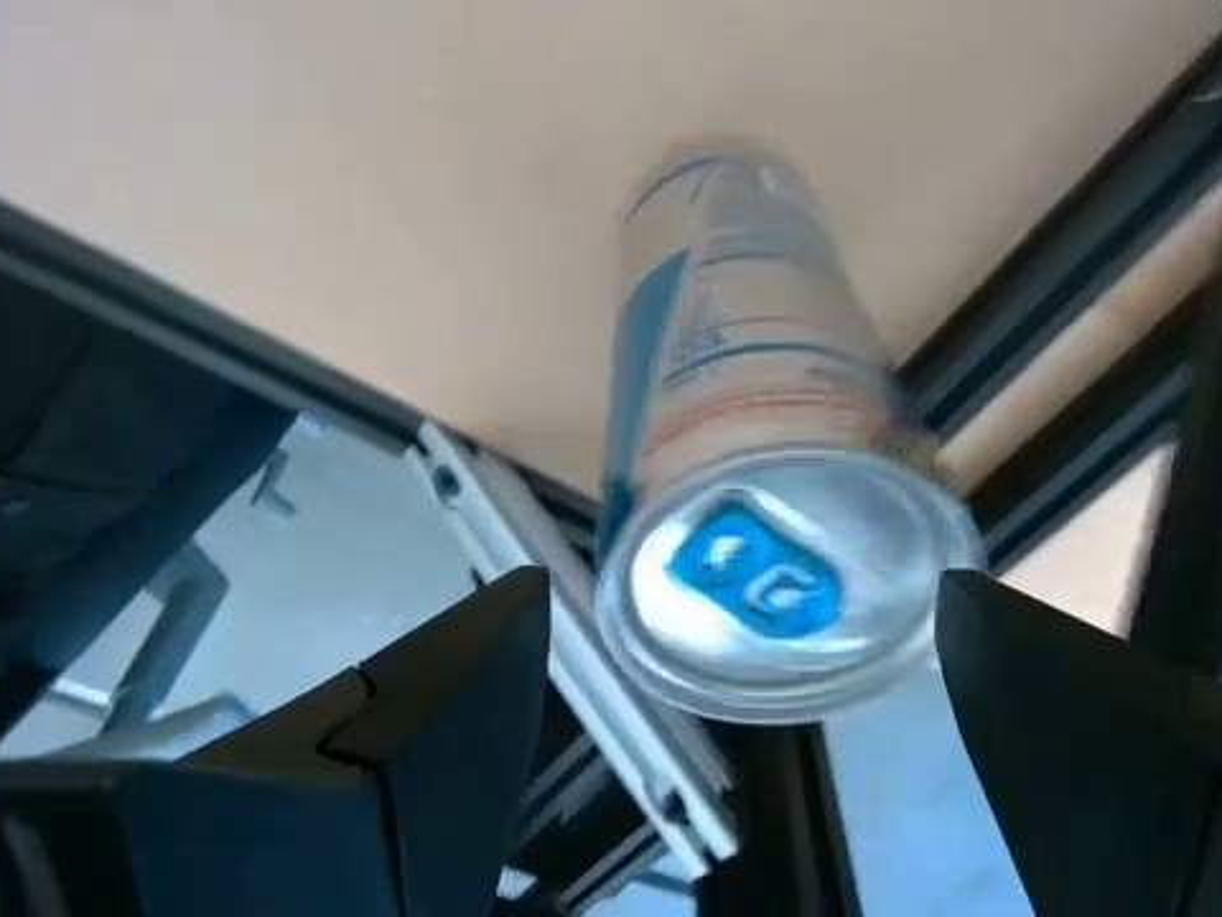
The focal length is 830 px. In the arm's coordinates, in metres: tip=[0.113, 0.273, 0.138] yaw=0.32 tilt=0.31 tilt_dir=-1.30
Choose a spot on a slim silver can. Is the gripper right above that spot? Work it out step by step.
Slim silver can: at (782, 523)
Spot straight below the gripper: (752, 575)
Offset right in the picture ≈ 0.004 m
Offset up in the picture ≈ 0.007 m
Picture right, in the arm's axes = (cos(yaw), sin(yaw)) = (cos(0.32), sin(0.32)) = (0.949, 0.315)
Picture up, in the arm's axes = (-sin(yaw), cos(yaw)) = (-0.315, 0.949)
Move = offset right · picture right + offset up · picture up = 0.004 · (0.949, 0.315) + 0.007 · (-0.315, 0.949) = (0.002, 0.008) m
Target = tip + move = (0.113, 0.273) + (0.002, 0.008) = (0.115, 0.281) m
Length of the move = √(0.002² + 0.008²) = 0.008 m
Lined up (within 0.02 m)? 0.008 < 0.02, so yes
